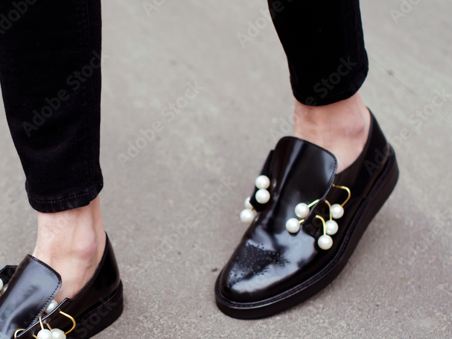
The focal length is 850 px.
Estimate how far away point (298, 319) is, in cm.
83.1
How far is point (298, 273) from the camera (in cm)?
82.5
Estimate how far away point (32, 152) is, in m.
0.71
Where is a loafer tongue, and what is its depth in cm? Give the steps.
Position in the image: (296, 179)
Endpoints: (268, 227), (316, 145)
Apparent size = sqrt((316 - 268)^2 + (227 - 145)^2) = 95 px
Real size ≈ 9.4 cm
Depth = focal length * real size / apparent size = 850 * 9.4 / 95 = 84.1 cm
